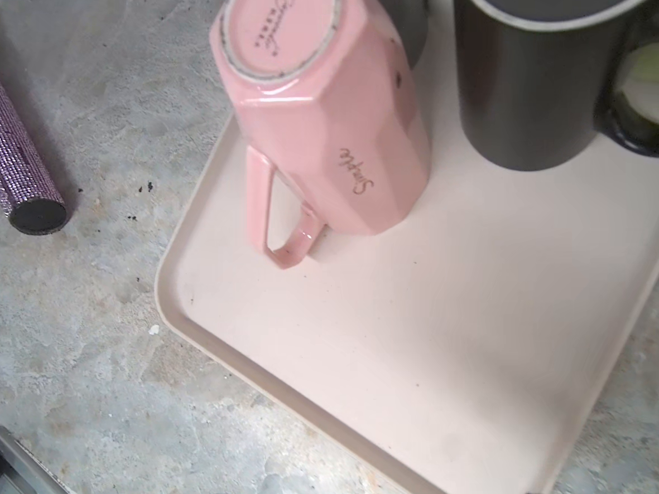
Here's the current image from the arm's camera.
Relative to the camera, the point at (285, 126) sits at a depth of 15.0 centimeters.
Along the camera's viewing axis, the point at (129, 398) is 27.7 centimeters out.
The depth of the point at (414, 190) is 21.9 centimeters.
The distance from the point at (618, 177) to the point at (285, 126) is 17.6 centimeters.
